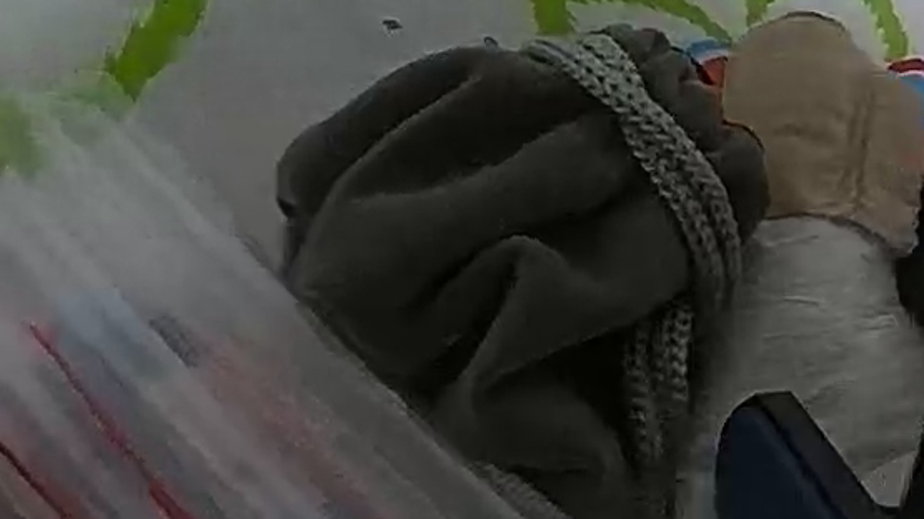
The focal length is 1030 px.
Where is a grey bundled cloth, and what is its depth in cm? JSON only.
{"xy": [488, 240], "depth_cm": 11.1}
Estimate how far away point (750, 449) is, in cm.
9.6
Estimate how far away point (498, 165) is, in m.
0.116
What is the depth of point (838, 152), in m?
0.130
